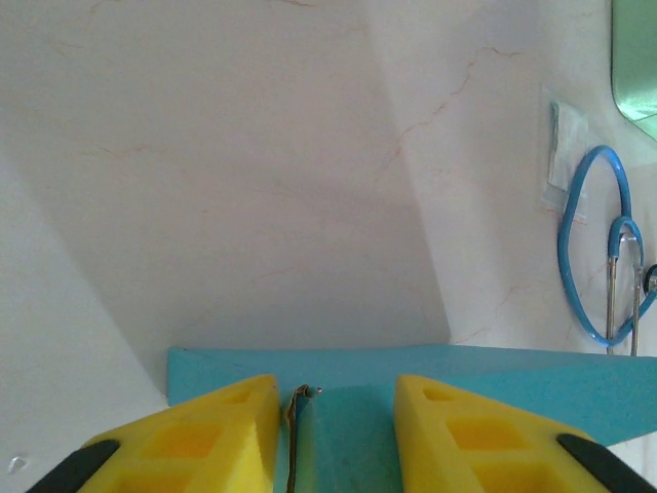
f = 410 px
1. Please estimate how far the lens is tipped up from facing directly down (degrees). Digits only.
33
